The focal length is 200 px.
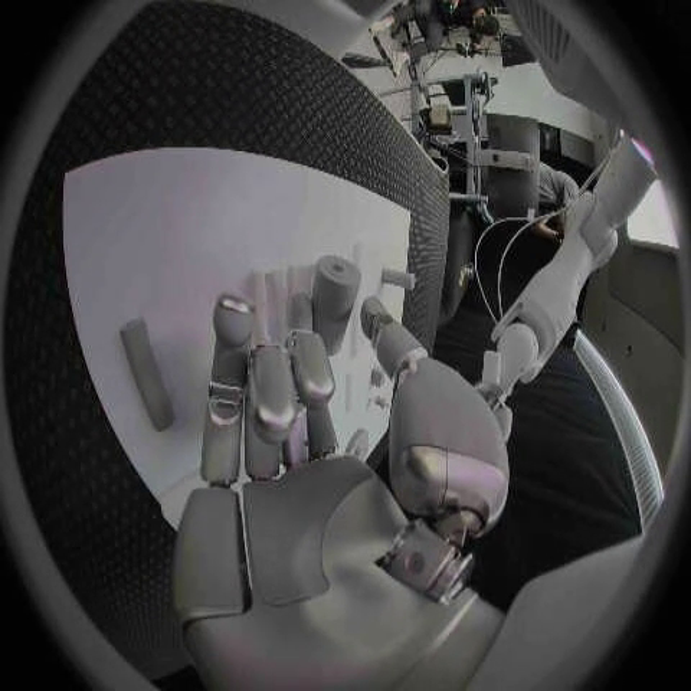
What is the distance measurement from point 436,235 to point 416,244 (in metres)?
0.163

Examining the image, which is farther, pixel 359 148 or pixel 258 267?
pixel 359 148

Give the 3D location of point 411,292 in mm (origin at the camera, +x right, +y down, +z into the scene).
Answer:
(135, -78, 363)

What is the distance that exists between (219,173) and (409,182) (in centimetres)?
29.8

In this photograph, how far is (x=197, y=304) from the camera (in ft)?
0.317

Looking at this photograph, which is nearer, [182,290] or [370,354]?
[182,290]

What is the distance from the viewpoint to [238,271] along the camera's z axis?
0.113 metres

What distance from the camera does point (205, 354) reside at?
106 millimetres

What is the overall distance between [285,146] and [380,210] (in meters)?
0.143

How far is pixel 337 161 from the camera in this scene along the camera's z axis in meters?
0.154

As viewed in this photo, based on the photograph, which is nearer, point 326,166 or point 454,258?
point 326,166

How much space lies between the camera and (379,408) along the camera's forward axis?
35.8 cm

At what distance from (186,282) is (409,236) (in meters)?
0.326

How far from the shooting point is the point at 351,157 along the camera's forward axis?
0.166 meters

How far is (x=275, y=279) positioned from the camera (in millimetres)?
135

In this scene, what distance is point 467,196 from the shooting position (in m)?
0.807

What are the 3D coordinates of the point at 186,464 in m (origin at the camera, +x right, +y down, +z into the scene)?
(-0.115, 0.072, 0.103)
